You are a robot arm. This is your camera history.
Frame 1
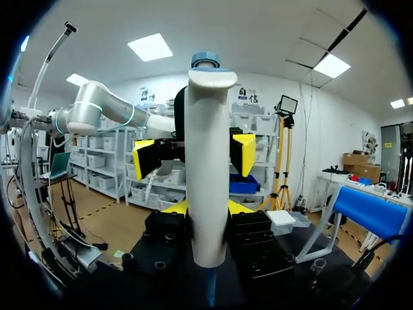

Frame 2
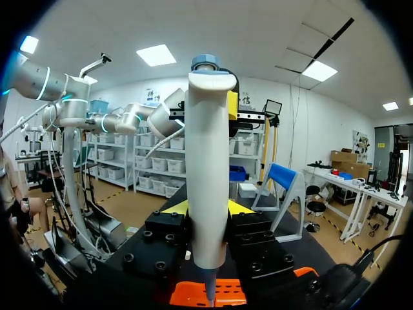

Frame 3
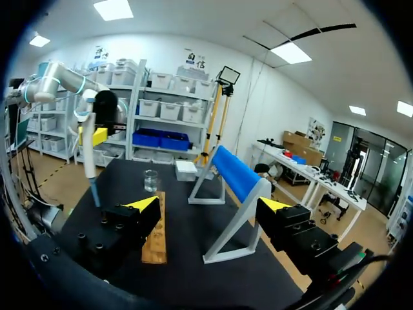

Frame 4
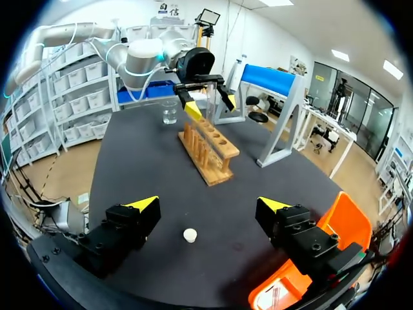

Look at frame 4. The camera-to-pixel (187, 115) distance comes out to 0.6 m.
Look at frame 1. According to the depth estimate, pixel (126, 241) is 1.1 m from the camera.
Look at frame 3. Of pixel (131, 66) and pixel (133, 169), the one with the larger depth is pixel (131, 66).
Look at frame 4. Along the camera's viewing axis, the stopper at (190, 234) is 0.2 m out.
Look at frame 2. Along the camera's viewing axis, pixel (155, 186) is 2.3 m out.
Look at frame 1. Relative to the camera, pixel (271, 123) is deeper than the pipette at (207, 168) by 1.6 m.
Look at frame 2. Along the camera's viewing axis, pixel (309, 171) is 2.0 m out.
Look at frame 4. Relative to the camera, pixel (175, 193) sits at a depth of 0.3 m.
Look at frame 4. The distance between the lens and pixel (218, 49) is 2.1 m.
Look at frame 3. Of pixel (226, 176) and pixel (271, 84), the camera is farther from pixel (271, 84).
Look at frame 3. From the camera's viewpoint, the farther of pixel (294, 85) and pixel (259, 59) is pixel (294, 85).
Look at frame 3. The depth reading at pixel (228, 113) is 2.6 m.
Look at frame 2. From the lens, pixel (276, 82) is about 2.5 m away.
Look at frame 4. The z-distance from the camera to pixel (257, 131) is 0.6 m.
